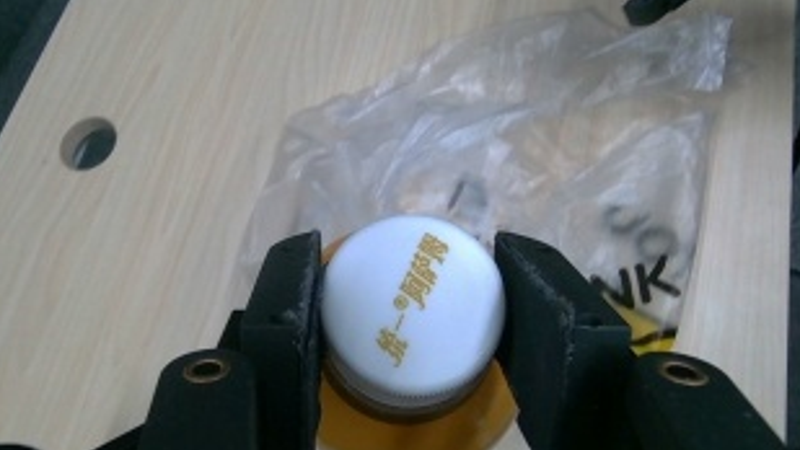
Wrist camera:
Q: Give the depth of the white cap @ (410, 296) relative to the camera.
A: Approximately 8.8 cm.
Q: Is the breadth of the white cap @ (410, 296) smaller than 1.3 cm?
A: Nope.
